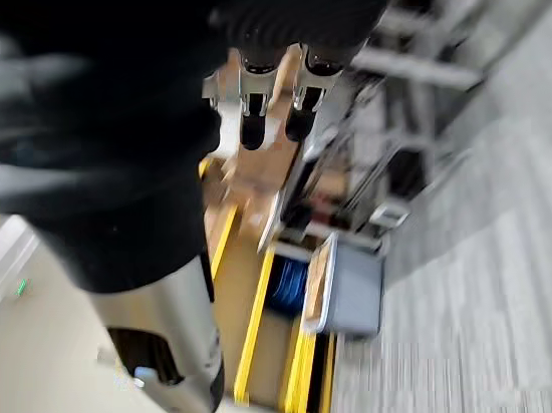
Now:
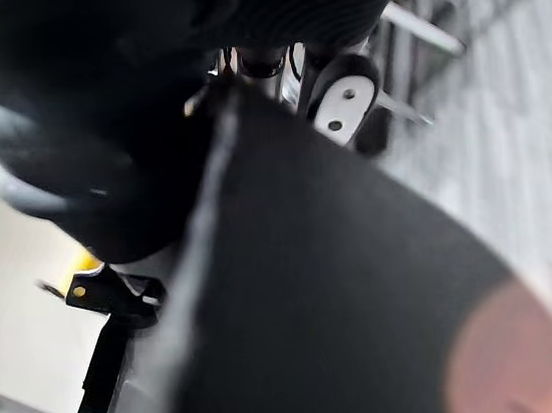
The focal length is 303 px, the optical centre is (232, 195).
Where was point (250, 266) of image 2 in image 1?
out of view
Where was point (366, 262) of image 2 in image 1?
out of view
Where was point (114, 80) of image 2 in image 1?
on the gripper
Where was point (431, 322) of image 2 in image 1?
out of view
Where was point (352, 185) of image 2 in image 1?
out of view
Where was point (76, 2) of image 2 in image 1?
on the gripper
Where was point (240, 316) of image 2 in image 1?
out of view
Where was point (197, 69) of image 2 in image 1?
on the gripper
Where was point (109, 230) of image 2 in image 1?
on the gripper
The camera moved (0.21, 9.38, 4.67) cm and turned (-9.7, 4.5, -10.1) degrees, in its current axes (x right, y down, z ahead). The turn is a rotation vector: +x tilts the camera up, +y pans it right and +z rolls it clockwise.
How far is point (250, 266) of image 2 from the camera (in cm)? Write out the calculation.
Match in image 1: out of view, so can't triangulate
Depth ≈ 7.1 cm
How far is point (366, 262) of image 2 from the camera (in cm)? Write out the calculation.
Match in image 1: out of view, so can't triangulate
Depth ≈ 7.3 cm
